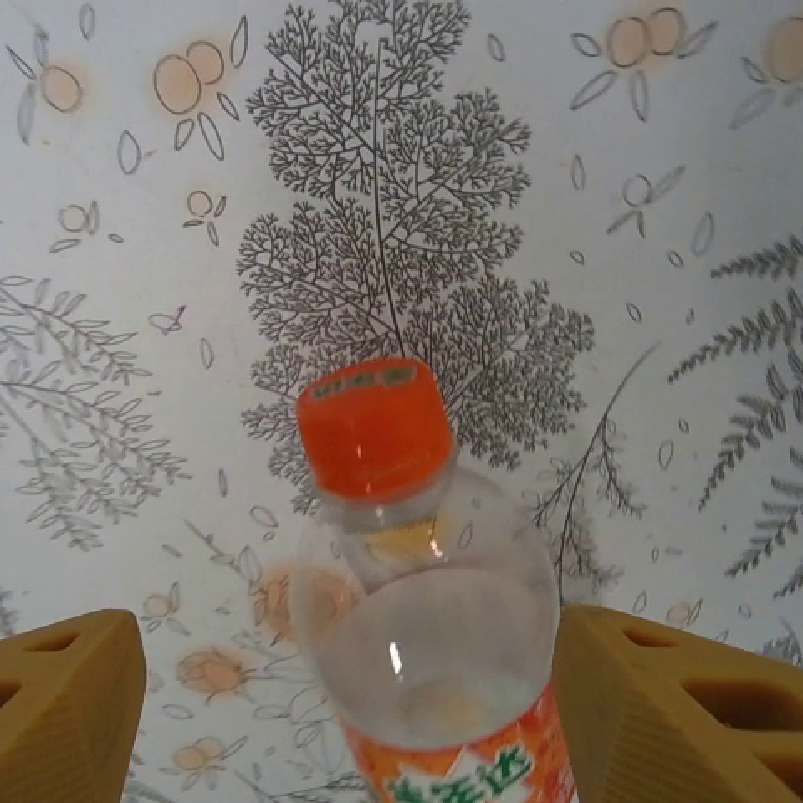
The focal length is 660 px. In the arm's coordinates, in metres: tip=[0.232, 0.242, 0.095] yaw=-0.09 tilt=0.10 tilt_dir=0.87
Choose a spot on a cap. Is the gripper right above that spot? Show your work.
Cap: pixel (373, 427)
Spot straight below the gripper: (336, 497)
Offset right in the picture ≈ 0.007 m
Offset up in the picture ≈ 0.016 m
Picture right, in the arm's axes = (cos(yaw), sin(yaw)) = (cos(-0.09), sin(-0.09)) = (0.996, -0.090)
Picture up, in the arm's axes = (-sin(yaw), cos(yaw)) = (0.090, 0.996)
Move = offset right * picture right + offset up * picture up = 0.007 * (0.996, -0.090) + 0.016 * (0.090, 0.996) = (0.008, 0.015) m
Target = tip + move = (0.232, 0.242) + (0.008, 0.015) = (0.240, 0.257) m
Length of the move = sqrt(0.008^2 + 0.015^2) = 0.017 m
Lined up (within 0.02 m)? 0.017 < 0.02, so yes
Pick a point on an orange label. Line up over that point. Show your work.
Orange label: pixel (519, 765)
Spot straight below the gripper: (336, 497)
Offset right in the picture ≈ 0.039 m
Offset up in the picture ≈ -0.061 m
Picture right, in the arm's axes = (cos(yaw), sin(yaw)) = (cos(-0.09), sin(-0.09)) = (0.996, -0.090)
Picture up, in the arm's axes = (-sin(yaw), cos(yaw)) = (0.090, 0.996)
Move = offset right * picture right + offset up * picture up = 0.039 * (0.996, -0.090) + (-0.061) * (0.090, 0.996) = (0.033, -0.064) m
Target = tip + move = (0.232, 0.242) + (0.033, -0.064) = (0.265, 0.178) m
Length of the move = sqrt(0.033^2 + (-0.064)^2) = 0.072 m
Lined up before moving (within 0.02 m)? 0.072 >= 0.02, so no
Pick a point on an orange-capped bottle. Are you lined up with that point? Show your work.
Orange-capped bottle: pixel (427, 594)
Spot straight below the gripper: (336, 497)
Offset right in the picture ≈ 0.020 m
Offset up in the picture ≈ -0.028 m
Picture right, in the arm's axes = (cos(yaw), sin(yaw)) = (cos(-0.09), sin(-0.09)) = (0.996, -0.090)
Picture up, in the arm's axes = (-sin(yaw), cos(yaw)) = (0.090, 0.996)
Move = offset right * picture right + offset up * picture up = 0.020 * (0.996, -0.090) + (-0.028) * (0.090, 0.996) = (0.017, -0.030) m
Target = tip + move = (0.232, 0.242) + (0.017, -0.030) = (0.249, 0.212) m
Length of the move = sqrt(0.017^2 + (-0.030)^2) = 0.034 m
Lined up (within 0.02 m)? 0.034 >= 0.02, so no
